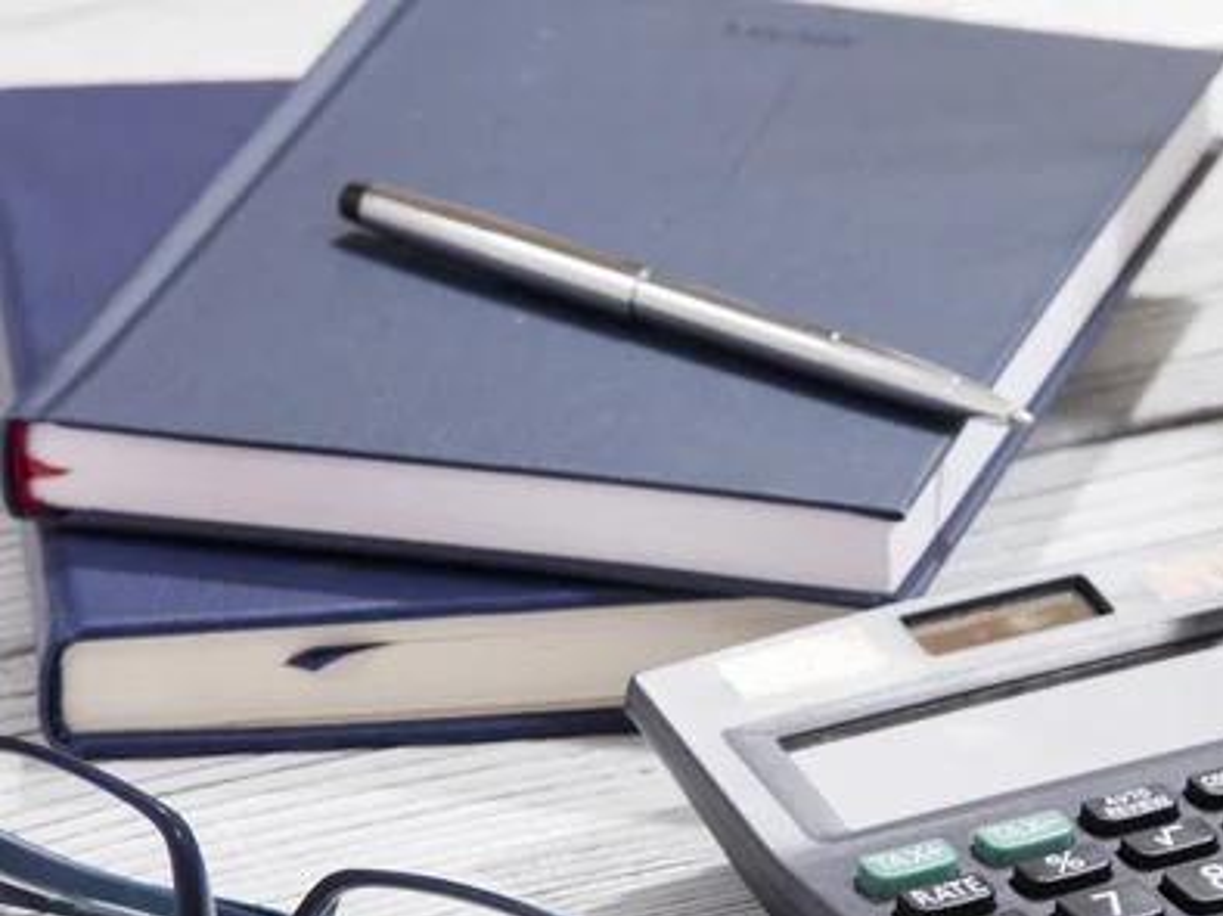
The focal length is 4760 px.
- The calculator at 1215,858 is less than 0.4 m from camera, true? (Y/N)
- N
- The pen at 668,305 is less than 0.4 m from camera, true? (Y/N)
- N
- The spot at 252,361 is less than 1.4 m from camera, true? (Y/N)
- Y
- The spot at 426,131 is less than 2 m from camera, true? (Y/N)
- Y
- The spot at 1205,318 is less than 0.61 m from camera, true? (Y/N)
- N
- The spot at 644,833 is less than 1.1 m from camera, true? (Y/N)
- Y
